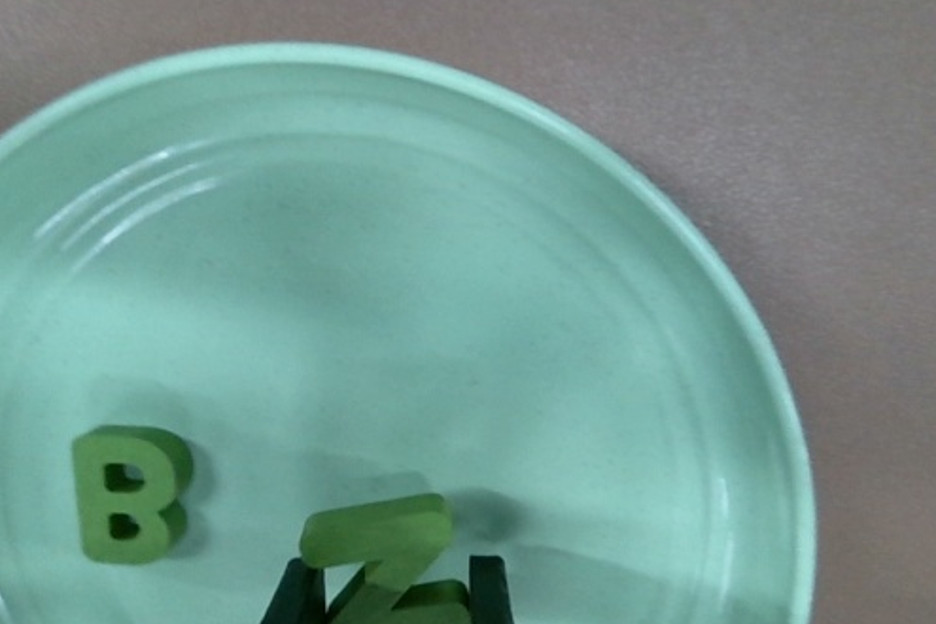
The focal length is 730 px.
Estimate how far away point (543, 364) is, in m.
0.155
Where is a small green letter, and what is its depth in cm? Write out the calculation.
Position in the image: (133, 469)
Endpoints: (132, 428), (132, 562)
Size in the image = 562 − 428 = 134 px
True size ≈ 3.1 cm
Distance = focal length × true size ÷ size in the image = 730 × 3.1 ÷ 134 = 16.9 cm
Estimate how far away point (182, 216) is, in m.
0.154
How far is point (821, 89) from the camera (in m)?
0.144
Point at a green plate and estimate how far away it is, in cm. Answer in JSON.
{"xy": [345, 265], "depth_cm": 15.5}
